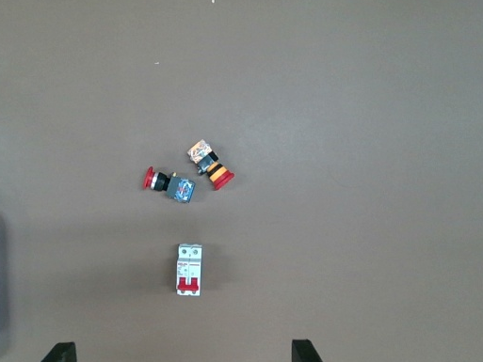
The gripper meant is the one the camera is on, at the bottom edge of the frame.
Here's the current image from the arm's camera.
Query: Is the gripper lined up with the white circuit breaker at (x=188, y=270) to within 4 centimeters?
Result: No.
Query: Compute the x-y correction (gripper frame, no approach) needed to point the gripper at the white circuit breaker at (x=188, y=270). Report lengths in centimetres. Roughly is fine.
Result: The alignment correction needed for the white circuit breaker at (x=188, y=270) in the tool frame is 1 centimeter left and 7 centimeters down.
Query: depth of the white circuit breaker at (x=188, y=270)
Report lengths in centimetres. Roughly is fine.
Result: In this image, the depth of the white circuit breaker at (x=188, y=270) is roughly 54 centimeters.
